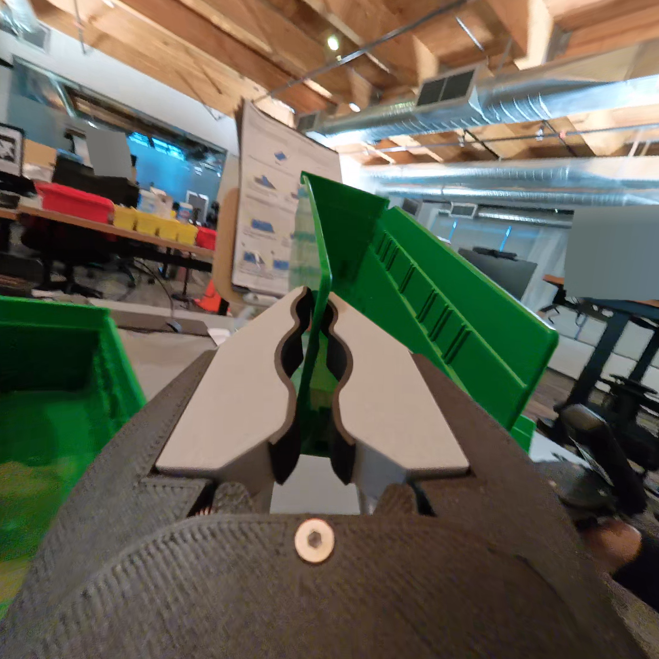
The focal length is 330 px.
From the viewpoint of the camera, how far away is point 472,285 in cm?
19.2

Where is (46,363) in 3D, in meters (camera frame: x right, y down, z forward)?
(-0.306, 0.036, 0.344)

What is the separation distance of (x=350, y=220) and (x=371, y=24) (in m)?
4.169

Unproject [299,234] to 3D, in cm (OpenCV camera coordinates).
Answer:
(-2.2, -6.9, 23.2)

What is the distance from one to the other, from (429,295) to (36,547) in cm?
31.3

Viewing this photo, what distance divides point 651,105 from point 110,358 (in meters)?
5.218

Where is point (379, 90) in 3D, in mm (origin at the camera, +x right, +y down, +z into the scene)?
(751, -3628, 4840)

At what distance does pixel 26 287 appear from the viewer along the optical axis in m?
0.541

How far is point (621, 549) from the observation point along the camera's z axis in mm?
337

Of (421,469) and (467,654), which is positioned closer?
(467,654)

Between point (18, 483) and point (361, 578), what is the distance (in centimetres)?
33.1

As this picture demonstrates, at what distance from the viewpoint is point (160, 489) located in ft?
0.199

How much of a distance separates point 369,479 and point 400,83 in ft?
18.847

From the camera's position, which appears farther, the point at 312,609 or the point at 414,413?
the point at 414,413

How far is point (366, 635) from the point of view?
43 millimetres

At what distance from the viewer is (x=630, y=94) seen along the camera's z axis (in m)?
2.260

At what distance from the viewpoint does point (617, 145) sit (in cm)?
420.3

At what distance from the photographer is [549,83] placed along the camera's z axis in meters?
2.484

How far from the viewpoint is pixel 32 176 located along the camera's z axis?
8.685 feet

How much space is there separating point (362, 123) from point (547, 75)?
2305 millimetres
